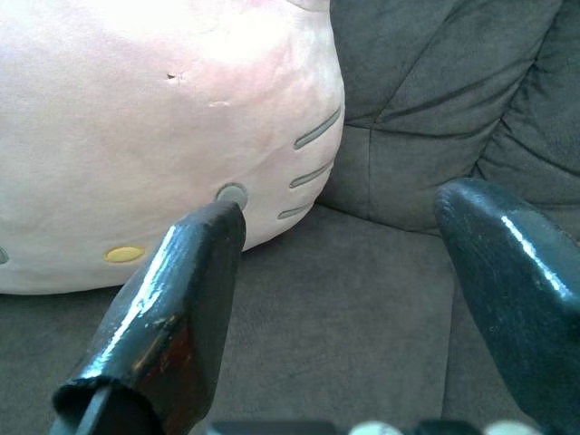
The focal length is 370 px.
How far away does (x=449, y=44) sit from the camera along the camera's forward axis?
1.318 feet

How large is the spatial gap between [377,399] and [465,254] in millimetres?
301

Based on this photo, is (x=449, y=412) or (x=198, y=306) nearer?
(x=198, y=306)

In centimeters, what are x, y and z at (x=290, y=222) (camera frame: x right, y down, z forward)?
(0.1, 1.4, 40.2)

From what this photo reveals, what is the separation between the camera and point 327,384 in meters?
0.34

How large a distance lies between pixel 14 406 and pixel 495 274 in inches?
15.77

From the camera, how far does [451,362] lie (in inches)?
14.87

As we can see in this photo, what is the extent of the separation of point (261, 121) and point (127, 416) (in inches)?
8.99

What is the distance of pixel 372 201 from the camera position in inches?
19.31

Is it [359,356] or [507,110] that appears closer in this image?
[359,356]

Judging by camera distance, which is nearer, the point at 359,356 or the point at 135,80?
the point at 135,80

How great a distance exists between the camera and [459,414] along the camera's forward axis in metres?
0.34

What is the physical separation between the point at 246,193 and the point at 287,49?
0.397 feet

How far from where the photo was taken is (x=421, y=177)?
46.7 cm

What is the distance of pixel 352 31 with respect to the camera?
41.7cm

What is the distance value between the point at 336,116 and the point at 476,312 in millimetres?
276

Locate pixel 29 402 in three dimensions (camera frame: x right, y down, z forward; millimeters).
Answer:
(-226, 168, 315)

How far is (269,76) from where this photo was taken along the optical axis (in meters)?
0.25

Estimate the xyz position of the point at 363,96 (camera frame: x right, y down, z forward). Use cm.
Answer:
(9.0, -13.7, 44.2)

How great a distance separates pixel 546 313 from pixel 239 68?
0.714 feet

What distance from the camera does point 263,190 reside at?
0.33 metres

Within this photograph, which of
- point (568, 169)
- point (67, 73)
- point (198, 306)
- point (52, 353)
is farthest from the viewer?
point (568, 169)

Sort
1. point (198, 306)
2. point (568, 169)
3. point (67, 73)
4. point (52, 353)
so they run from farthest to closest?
point (568, 169), point (52, 353), point (67, 73), point (198, 306)
